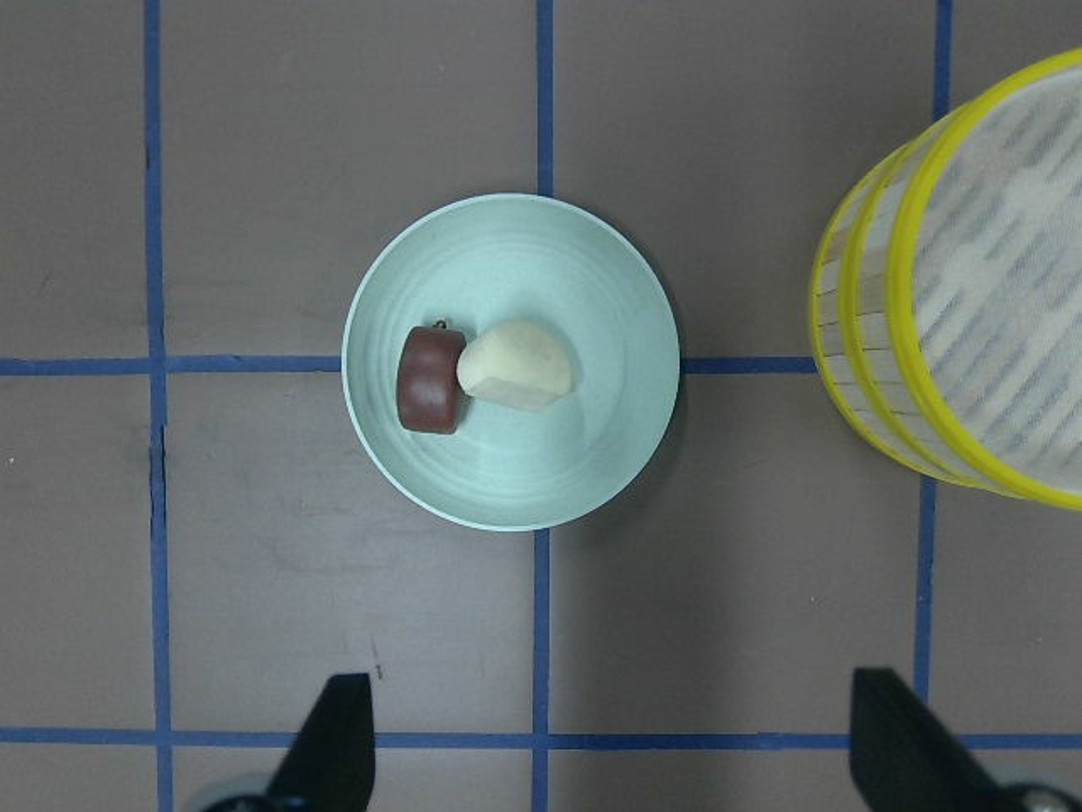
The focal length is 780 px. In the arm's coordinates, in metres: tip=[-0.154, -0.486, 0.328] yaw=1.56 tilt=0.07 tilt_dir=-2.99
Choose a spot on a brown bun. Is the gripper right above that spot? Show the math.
Brown bun: at (431, 379)
Where the gripper would land: (572, 482)
Gap right in the picture ~ -0.081 m
Gap up in the picture ~ 0.065 m
Picture right, in the arm's axes = (cos(yaw), sin(yaw)) = (cos(1.56), sin(1.56)) = (0.011, 1.000)
Picture up, in the arm's axes = (-sin(yaw), cos(yaw)) = (-1.000, 0.011)
Move = gap right * picture right + gap up * picture up = -0.081 * (0.011, 1.000) + 0.065 * (-1.000, 0.011) = (-0.066, -0.080) m
New position = tip + move = (-0.154, -0.486) + (-0.066, -0.080) = (-0.220, -0.566) m
Length of the move = sqrt((-0.066)**2 + (-0.080)**2) = 0.104 m
Lined up (within 0.02 m)? 0.104 >= 0.02, so no
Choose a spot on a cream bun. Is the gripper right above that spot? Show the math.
Cream bun: at (519, 369)
Where the gripper would land: (572, 482)
Gap right in the picture ~ -0.030 m
Gap up in the picture ~ 0.070 m
Picture right, in the arm's axes = (cos(yaw), sin(yaw)) = (cos(1.56), sin(1.56)) = (0.011, 1.000)
Picture up, in the arm's axes = (-sin(yaw), cos(yaw)) = (-1.000, 0.011)
Move = gap right * picture right + gap up * picture up = -0.030 * (0.011, 1.000) + 0.070 * (-1.000, 0.011) = (-0.070, -0.029) m
New position = tip + move = (-0.154, -0.486) + (-0.070, -0.029) = (-0.224, -0.515) m
Length of the move = sqrt((-0.070)**2 + (-0.029)**2) = 0.076 m
Lined up (within 0.02 m)? 0.076 >= 0.02, so no
